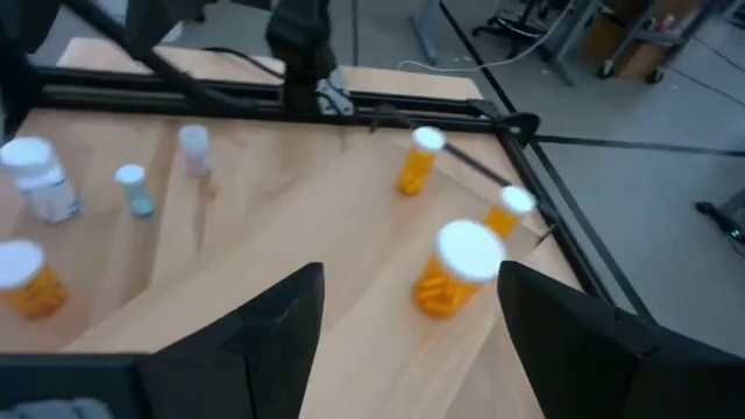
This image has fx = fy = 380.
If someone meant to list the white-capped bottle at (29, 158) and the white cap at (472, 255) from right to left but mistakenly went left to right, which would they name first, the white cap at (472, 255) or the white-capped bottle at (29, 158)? The white-capped bottle.
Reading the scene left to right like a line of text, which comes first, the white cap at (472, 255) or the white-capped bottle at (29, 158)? The white-capped bottle.
